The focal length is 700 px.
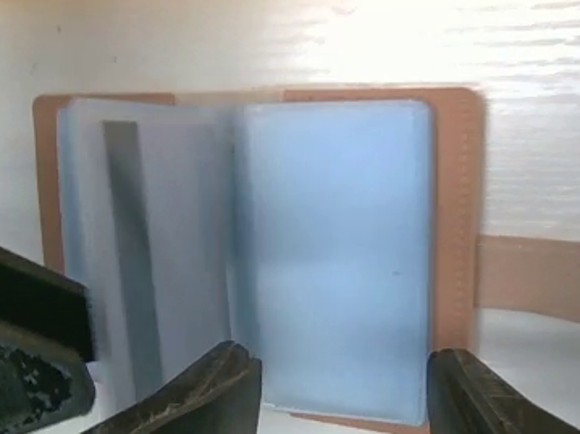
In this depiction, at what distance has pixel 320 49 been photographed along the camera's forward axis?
21.7 centimetres

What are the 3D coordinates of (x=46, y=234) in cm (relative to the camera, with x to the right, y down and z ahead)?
(-9.2, 0.7, 27.6)

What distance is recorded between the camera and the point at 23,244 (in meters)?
0.28

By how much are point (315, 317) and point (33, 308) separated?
8.5 cm

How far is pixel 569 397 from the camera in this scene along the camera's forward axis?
19.2 cm

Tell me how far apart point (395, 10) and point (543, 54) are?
45mm

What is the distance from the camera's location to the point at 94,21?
254 millimetres

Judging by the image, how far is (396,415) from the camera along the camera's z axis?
21.5cm

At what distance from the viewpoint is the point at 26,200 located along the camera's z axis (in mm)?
278

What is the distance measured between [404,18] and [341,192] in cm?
5.4

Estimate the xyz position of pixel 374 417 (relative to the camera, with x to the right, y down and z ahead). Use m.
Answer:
(0.027, 0.064, 0.218)

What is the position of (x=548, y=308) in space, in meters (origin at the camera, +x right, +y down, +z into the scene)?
(0.074, 0.026, 0.192)

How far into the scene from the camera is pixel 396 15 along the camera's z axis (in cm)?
20.5

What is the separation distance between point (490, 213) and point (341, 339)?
2.42 inches

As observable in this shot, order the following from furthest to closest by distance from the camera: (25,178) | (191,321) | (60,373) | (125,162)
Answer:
(25,178), (191,321), (125,162), (60,373)

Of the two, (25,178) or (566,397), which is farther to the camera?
(25,178)

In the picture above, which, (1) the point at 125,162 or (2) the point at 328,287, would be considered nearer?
(1) the point at 125,162

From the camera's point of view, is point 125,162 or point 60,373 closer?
point 60,373

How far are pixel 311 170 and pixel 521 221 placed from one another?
6.6cm

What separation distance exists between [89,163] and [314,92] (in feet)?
0.24

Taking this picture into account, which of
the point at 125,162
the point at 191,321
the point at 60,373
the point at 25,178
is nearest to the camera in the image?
the point at 60,373

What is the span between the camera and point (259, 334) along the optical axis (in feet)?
0.74

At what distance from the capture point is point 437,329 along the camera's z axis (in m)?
0.20
